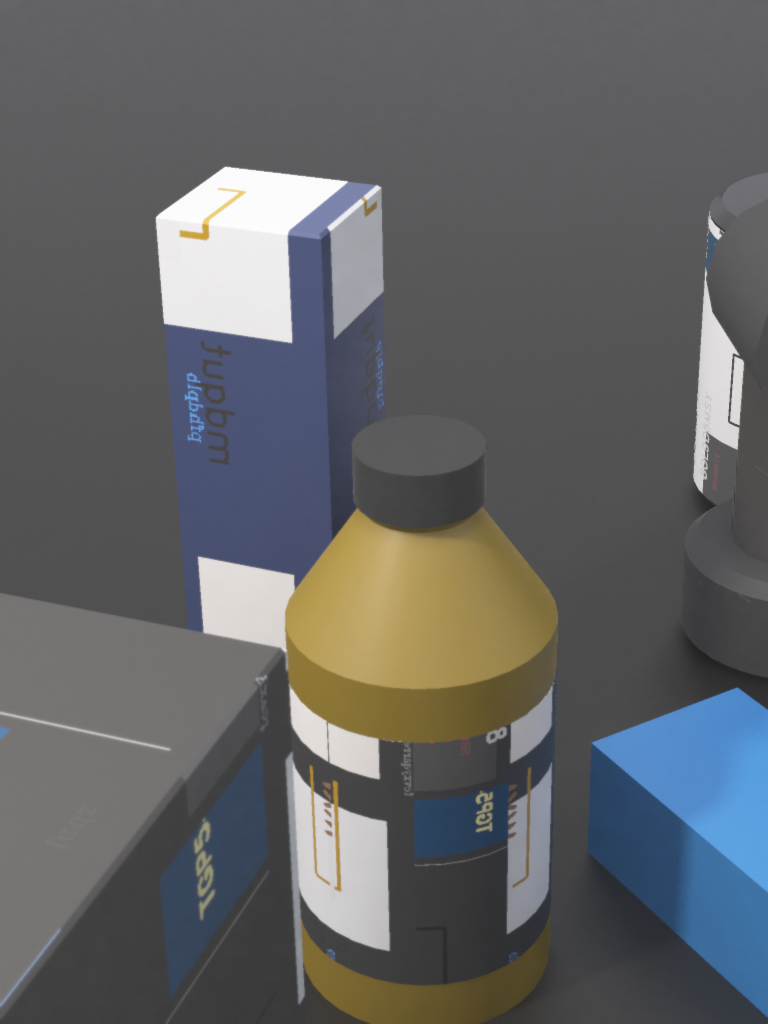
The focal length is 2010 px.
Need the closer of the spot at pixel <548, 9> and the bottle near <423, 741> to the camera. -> the bottle near <423, 741>
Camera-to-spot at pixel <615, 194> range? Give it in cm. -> ~100.2 cm
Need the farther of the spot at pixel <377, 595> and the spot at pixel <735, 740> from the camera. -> the spot at pixel <735, 740>
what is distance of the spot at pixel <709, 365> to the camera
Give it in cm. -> ~69.3 cm
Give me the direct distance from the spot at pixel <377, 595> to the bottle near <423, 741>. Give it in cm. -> ~3.4 cm
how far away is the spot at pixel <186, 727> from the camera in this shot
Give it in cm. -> ~30.8 cm
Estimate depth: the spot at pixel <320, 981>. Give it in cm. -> ~50.0 cm
